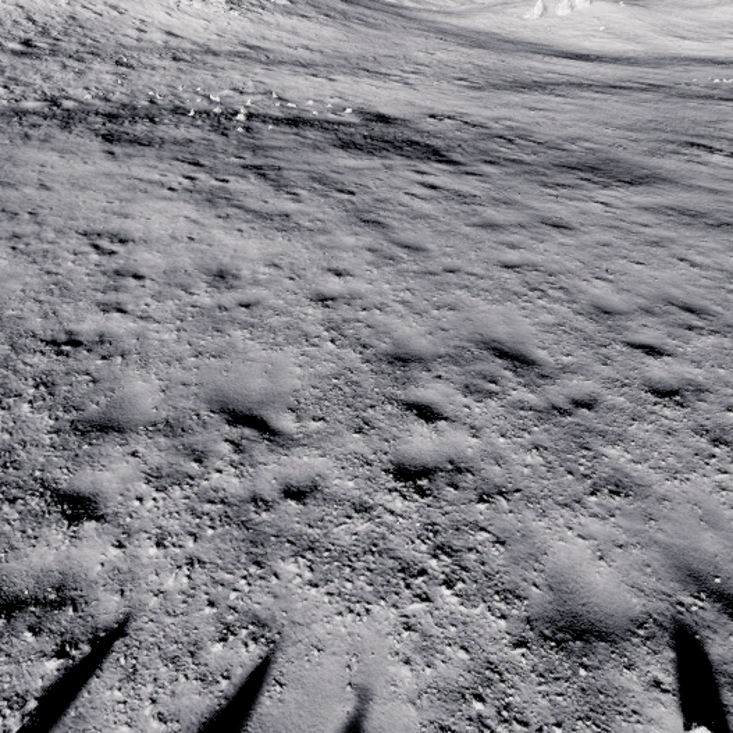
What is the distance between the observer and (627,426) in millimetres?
5850

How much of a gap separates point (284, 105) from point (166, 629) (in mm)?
22799

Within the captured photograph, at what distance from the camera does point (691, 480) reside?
5186 millimetres

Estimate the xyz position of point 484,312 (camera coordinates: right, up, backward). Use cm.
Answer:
(218, 99, -796)

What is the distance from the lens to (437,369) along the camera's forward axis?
22.2ft

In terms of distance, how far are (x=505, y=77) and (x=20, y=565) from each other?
35.7 metres

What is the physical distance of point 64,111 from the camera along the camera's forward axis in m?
18.6

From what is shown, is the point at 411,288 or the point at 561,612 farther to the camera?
the point at 411,288

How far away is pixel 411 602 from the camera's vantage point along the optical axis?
4236 mm

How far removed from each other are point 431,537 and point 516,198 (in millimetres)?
10812

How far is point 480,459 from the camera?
17.9ft

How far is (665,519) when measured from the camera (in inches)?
190

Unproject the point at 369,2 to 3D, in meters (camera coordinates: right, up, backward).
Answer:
(0.58, 54.27, -64.59)

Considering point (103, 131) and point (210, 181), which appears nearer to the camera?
point (210, 181)

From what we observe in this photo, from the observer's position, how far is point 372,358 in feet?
22.9

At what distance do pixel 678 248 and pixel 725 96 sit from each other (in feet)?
88.2

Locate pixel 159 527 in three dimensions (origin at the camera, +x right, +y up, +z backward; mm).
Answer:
(-2142, -1679, -4882)

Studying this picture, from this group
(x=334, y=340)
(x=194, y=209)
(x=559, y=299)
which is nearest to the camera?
(x=334, y=340)

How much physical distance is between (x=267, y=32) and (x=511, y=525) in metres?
45.0

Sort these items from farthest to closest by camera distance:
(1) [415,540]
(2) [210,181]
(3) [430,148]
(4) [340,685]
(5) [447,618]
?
(3) [430,148] → (2) [210,181] → (1) [415,540] → (5) [447,618] → (4) [340,685]

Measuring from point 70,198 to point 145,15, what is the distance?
1354 inches

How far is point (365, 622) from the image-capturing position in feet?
13.5

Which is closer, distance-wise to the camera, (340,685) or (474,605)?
(340,685)
